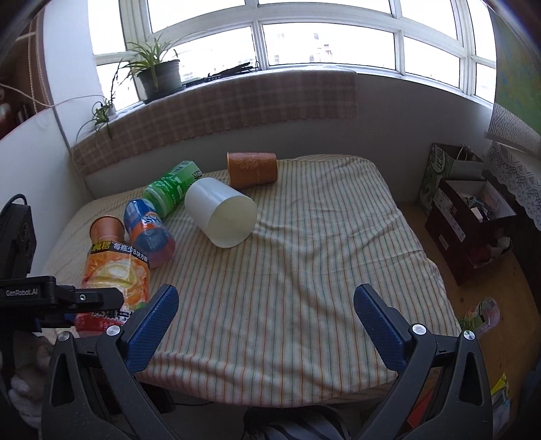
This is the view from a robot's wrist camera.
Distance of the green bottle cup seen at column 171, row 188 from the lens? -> About 33.2 centimetres.
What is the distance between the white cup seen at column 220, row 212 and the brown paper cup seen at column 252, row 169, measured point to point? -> Roughly 12.8 centimetres.
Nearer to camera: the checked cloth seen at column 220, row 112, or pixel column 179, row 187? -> Pixel column 179, row 187 is nearer.
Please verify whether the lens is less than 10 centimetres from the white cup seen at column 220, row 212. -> no
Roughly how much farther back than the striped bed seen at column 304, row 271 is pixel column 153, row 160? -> My estimate is 29.6 centimetres.
